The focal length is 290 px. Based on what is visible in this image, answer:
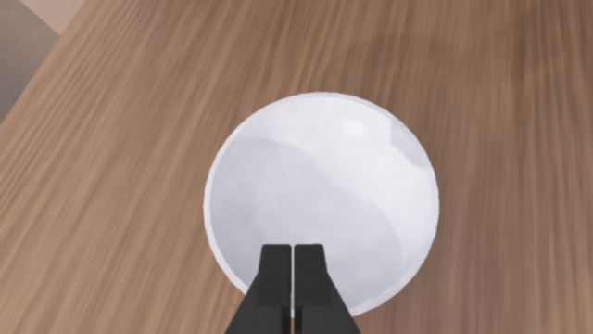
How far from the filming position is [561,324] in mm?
124

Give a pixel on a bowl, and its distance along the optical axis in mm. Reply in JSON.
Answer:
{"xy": [324, 195], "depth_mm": 156}

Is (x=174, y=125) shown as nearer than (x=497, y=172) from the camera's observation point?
No

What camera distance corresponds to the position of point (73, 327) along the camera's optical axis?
153 millimetres

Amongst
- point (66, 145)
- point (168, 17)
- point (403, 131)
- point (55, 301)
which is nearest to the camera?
point (403, 131)

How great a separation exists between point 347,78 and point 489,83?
8.4 cm

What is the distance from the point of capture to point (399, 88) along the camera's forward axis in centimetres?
17.8

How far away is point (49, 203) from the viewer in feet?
0.60

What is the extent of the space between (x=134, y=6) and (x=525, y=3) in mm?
296

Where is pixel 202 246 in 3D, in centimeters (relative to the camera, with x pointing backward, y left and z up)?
(-15.9, 5.2, -4.4)

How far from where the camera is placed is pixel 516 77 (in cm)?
16.9

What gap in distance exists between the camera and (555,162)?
148 millimetres

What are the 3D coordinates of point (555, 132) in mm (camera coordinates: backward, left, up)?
(-154, -140, 19)

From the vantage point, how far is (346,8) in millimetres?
208

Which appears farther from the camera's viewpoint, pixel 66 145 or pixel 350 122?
pixel 66 145

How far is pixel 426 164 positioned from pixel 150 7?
25.1 centimetres

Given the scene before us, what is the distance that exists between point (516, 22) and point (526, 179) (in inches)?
4.23

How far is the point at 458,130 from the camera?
16.2 cm
